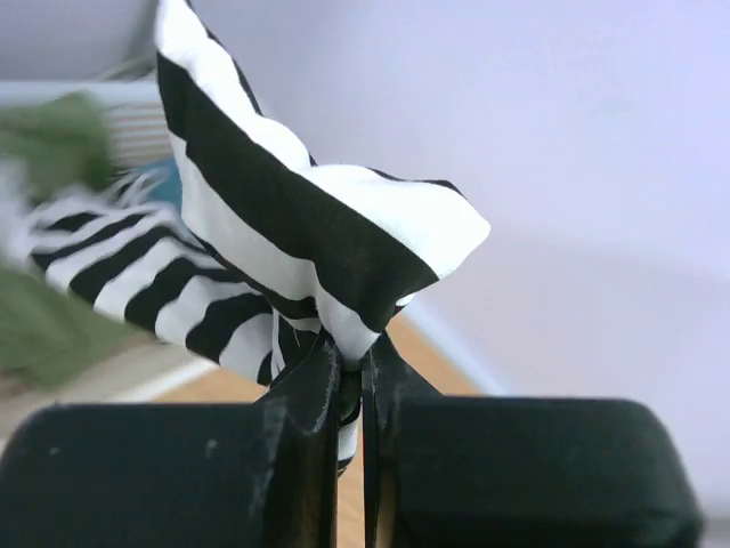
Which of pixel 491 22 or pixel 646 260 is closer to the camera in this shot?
pixel 491 22

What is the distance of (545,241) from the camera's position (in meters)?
0.54

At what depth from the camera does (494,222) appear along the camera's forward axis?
0.55m

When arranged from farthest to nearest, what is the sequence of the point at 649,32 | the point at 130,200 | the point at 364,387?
1. the point at 130,200
2. the point at 649,32
3. the point at 364,387

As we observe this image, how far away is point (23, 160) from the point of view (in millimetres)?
354

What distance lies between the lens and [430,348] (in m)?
0.74

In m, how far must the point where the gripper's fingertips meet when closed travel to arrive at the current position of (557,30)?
0.38

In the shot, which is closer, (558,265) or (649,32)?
(649,32)

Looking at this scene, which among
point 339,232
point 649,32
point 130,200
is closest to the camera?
point 339,232

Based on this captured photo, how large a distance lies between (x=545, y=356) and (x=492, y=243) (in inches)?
8.89

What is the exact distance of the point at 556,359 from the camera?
67.4 centimetres

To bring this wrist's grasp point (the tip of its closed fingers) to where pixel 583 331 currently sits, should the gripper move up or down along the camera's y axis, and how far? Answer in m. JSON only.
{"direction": "down", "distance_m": 0.058}

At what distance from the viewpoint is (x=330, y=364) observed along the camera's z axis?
0.10m

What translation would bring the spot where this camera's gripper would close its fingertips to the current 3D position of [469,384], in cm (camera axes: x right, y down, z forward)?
(18.2, 16.8, 62.4)

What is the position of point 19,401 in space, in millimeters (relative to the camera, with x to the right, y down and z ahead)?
(-252, 91, 322)

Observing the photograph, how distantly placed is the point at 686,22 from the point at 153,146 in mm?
504

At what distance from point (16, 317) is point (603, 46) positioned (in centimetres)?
52.7

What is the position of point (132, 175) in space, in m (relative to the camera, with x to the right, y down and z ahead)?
(-0.233, -0.101, 0.444)

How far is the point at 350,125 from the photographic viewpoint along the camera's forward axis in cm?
52.2

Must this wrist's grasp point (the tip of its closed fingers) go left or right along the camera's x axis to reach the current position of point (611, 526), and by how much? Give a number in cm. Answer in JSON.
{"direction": "right", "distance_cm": 1.9}

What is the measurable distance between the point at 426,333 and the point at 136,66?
0.55 metres

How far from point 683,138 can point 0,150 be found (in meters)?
0.58

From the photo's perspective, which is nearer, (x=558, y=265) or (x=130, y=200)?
(x=130, y=200)

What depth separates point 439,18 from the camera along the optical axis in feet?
1.36

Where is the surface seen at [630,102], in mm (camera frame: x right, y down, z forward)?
(243, -161, 408)

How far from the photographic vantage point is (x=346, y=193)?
4.47 inches

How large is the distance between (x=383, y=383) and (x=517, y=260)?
20.55 inches
